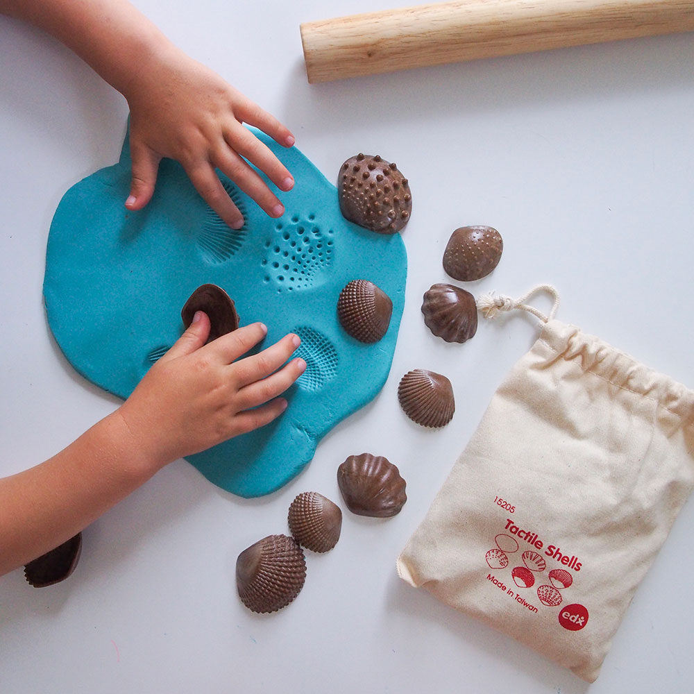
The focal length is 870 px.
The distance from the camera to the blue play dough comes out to 58.7cm.
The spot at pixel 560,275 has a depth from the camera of 60.1cm.
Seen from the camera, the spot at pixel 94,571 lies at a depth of 58.8cm.
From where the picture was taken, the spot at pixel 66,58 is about 59.1cm away.
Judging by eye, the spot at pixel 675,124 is 60.0cm from the camera.
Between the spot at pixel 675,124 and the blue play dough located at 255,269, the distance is 30.6cm.
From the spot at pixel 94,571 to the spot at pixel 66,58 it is 34.8cm.
